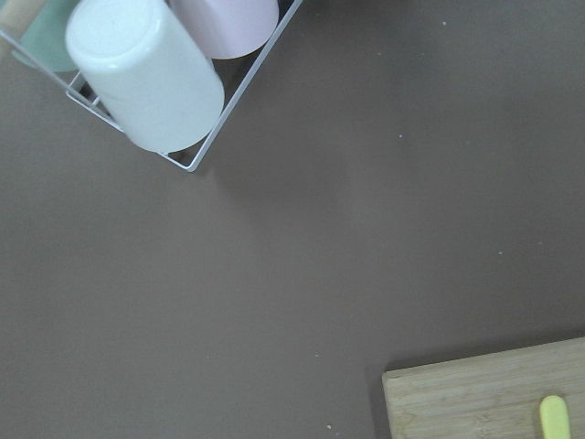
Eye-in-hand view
**Question:** Find the depth of the point at (370, 280).
**Answer:** About 37 centimetres.

**Question:** How far does the camera sit from the point at (297, 326)?
**Answer:** About 37 centimetres.

**Question:** What's the z-distance of the point at (41, 323) from the camera?
**Answer:** About 37 centimetres.

**Question:** what depth is the point at (510, 36) at
**Answer:** About 38 centimetres.

**Question:** In this picture, how far from the camera is the point at (509, 217)?
**Answer:** About 37 centimetres.

**Question:** Work out how far the point at (298, 340) is from the camera's viewpoint.
**Answer:** About 37 centimetres.

**Question:** What's the z-distance of the point at (382, 94) from the camera?
**Answer:** About 38 centimetres.

